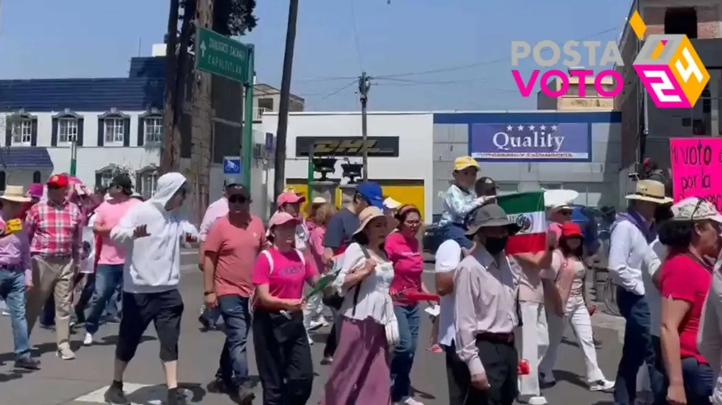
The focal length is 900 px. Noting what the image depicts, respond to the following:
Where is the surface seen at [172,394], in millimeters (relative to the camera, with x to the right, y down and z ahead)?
(-1502, 1531, 7148)

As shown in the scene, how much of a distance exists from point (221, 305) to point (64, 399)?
157cm

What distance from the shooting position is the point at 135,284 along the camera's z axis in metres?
7.15

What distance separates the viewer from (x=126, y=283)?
7258 mm

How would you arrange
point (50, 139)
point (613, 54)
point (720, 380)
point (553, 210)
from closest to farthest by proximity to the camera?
point (720, 380) → point (553, 210) → point (613, 54) → point (50, 139)

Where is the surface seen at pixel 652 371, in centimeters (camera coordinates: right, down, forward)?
(207, 120, 634)

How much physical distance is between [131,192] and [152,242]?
115 inches

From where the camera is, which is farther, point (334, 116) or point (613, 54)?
point (334, 116)

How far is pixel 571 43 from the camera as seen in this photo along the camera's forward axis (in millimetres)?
37062

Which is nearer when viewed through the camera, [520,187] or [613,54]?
[613,54]

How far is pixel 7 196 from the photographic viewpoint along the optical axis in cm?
879

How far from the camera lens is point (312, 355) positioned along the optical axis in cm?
995

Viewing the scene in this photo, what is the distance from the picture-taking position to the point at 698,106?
1307 inches

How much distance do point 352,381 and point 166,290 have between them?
6.55ft

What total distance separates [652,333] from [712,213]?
130cm

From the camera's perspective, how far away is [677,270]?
4.57 metres

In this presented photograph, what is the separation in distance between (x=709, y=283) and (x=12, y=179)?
4665 cm

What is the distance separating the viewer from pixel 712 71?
3312 cm

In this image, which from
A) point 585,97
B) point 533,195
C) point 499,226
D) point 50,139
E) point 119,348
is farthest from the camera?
point 585,97

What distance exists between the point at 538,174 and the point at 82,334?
39.2 m

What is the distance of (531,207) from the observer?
614 centimetres

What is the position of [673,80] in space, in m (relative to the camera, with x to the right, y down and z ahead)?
(12.09, -4.73, 34.62)

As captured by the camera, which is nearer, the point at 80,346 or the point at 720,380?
the point at 720,380
